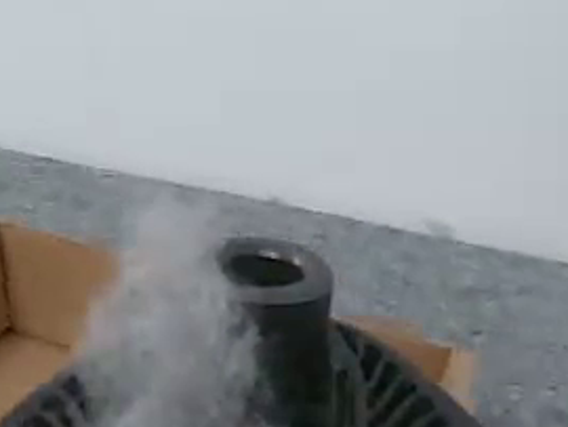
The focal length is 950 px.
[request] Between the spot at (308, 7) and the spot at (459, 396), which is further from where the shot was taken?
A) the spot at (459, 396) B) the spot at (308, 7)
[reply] B)
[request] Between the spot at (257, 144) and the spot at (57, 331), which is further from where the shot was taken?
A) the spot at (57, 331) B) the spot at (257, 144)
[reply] B)
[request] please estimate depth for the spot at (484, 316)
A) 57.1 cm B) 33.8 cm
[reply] B)
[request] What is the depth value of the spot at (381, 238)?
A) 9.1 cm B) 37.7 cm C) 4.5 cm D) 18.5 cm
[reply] B)
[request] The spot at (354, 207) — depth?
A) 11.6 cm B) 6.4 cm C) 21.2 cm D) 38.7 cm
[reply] D)
